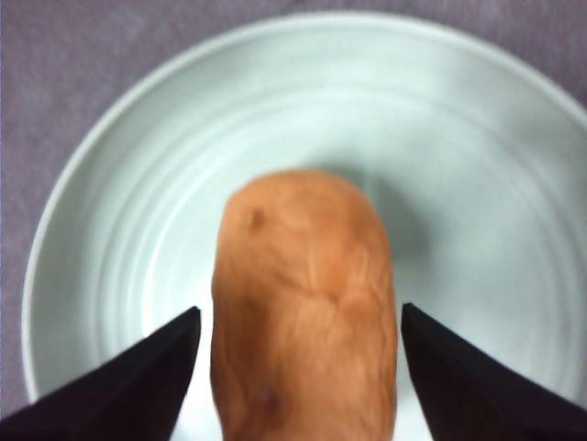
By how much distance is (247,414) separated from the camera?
9.9cm

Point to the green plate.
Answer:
(477, 139)

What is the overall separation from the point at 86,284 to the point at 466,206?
13.6 centimetres

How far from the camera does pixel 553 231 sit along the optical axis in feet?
0.43

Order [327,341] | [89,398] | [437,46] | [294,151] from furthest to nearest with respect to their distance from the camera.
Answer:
[294,151] → [437,46] → [327,341] → [89,398]

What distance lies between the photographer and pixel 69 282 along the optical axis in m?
0.15

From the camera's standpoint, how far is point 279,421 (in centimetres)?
9.7

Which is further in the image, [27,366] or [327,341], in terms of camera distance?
[27,366]

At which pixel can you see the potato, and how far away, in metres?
(302, 304), 0.098 metres

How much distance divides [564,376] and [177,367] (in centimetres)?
11.9

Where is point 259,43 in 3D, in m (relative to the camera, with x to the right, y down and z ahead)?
(-0.014, -0.057, 0.135)

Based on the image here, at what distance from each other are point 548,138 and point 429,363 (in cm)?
7.7

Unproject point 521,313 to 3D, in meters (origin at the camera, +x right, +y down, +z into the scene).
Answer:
(0.072, 0.031, 0.136)

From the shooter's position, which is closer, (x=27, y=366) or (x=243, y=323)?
(x=243, y=323)

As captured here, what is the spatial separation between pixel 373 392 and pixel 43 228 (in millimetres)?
117

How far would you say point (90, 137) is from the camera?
5.37 inches

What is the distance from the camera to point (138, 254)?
15.3cm

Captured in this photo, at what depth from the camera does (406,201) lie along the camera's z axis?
0.14 meters

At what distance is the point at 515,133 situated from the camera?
13.0 centimetres
